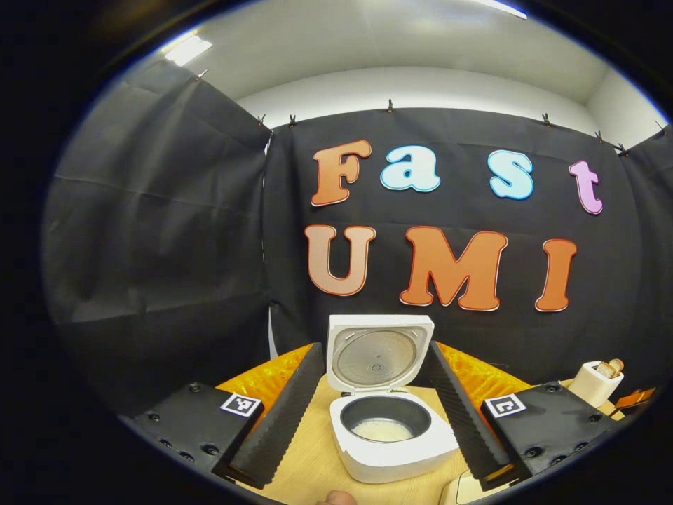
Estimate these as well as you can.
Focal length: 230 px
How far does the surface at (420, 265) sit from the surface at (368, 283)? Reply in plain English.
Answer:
Taking depth into account, the surface at (368, 283) and the surface at (420, 265) are 21.1 centimetres apart.
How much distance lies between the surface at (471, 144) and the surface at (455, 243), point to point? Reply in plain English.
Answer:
The Euclidean distance from the surface at (471, 144) to the surface at (455, 243) measures 47.1 centimetres.
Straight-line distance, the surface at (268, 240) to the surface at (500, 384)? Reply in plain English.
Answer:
Measured point to point, the surface at (268, 240) and the surface at (500, 384) are 108.2 centimetres apart.
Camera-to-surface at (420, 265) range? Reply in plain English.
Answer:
The distance from the camera to the surface at (420, 265) comes out to 73.7 centimetres.
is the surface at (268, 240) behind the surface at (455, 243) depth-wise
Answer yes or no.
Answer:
Yes.
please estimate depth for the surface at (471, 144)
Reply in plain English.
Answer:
The distance from the camera to the surface at (471, 144) is 66.8 centimetres.
